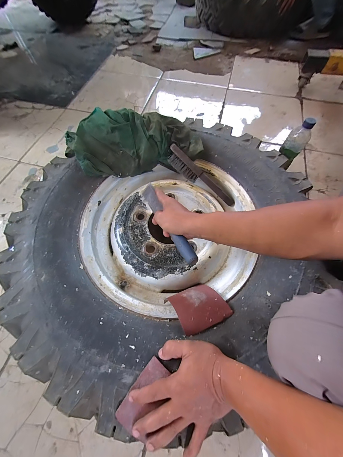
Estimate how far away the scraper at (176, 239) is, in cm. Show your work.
Edge pixels: (145, 187), (194, 264)
Physical span: about 20.4 cm
Span in pixels = sqrt((194 - 145)^2 + (264 - 187)^2) = 91 px
Focal length: about 180 px
Depth = focal length * physical span / span in pixels = 180 * 20.4 / 91 = 40.4 cm
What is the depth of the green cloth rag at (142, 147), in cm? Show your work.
Edge pixels: (65, 140), (202, 145)
Physical span: about 39.0 cm
Span in pixels = sqrt((202 - 65)^2 + (145 - 140)^2) = 137 px
Depth = focal length * physical span / span in pixels = 180 * 39.0 / 137 = 51.2 cm
